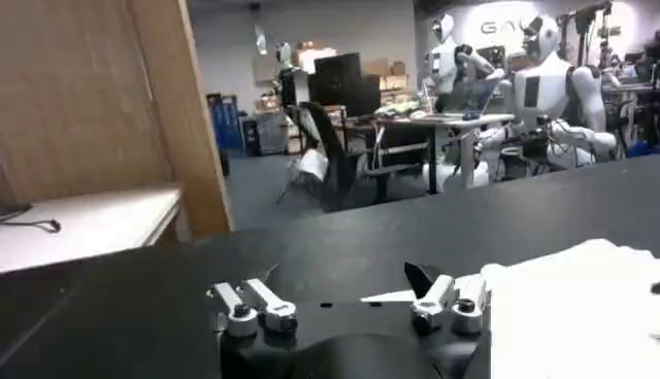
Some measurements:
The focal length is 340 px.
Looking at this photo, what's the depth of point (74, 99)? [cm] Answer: 116.6 cm
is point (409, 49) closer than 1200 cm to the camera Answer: yes
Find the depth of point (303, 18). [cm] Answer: 600.4 cm
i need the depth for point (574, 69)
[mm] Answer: 1751 mm
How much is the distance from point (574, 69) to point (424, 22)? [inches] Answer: 189.0 in
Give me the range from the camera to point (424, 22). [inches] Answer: 233.6 in
